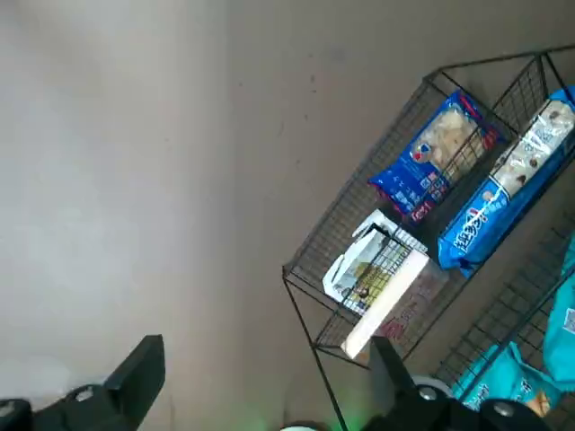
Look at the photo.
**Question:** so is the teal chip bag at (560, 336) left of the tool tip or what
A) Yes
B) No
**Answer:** B) No

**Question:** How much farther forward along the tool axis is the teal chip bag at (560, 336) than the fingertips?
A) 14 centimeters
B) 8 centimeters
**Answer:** B) 8 centimeters

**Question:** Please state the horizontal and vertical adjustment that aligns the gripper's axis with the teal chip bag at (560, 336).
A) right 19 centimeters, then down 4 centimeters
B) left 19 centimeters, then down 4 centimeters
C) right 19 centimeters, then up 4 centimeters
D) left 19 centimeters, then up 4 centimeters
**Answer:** A) right 19 centimeters, then down 4 centimeters

